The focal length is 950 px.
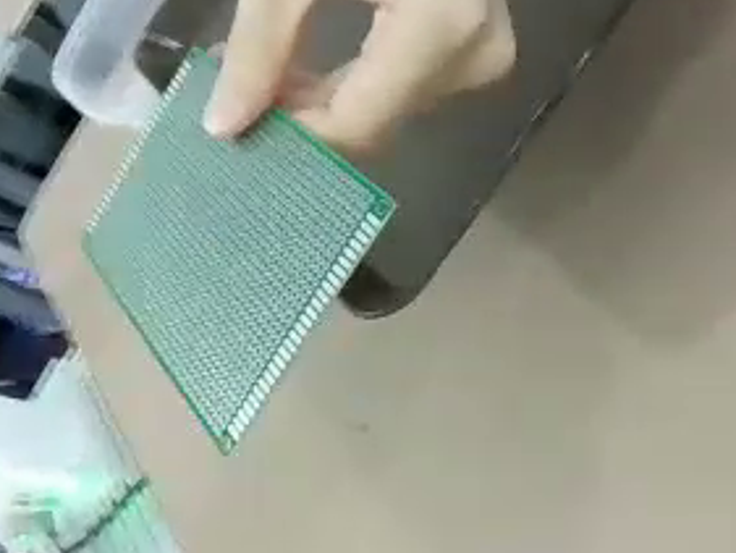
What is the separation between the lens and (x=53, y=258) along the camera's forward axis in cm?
101.0

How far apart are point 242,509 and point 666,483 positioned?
0.340 meters

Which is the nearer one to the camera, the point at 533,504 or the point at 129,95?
the point at 533,504

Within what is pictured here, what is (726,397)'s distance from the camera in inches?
18.67

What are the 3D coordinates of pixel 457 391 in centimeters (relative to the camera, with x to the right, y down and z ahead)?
(5.7, 7.4, 59.4)

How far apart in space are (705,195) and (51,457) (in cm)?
81.5

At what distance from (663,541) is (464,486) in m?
0.139

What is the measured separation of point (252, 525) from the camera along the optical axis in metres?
0.678

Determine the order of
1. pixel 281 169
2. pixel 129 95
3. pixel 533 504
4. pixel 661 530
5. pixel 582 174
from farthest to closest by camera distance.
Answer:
pixel 129 95 → pixel 582 174 → pixel 533 504 → pixel 661 530 → pixel 281 169

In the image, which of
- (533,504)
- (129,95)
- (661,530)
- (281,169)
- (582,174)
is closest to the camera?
(281,169)

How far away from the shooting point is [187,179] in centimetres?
30.4

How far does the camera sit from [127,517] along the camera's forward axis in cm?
99.8

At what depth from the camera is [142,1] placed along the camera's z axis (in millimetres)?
936

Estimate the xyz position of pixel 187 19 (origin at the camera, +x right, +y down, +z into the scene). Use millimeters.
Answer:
(-133, -189, 662)

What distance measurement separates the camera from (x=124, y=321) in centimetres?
87.5

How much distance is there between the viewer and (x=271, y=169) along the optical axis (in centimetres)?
28.7

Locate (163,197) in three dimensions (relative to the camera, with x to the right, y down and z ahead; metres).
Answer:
(-0.069, -0.027, 0.309)

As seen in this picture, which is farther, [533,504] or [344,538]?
[344,538]

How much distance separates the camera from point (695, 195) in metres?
0.527

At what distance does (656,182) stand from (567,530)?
0.215 m

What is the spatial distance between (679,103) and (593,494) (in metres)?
0.245

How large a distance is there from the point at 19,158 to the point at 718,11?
2.140m

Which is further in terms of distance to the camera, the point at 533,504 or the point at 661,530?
the point at 533,504
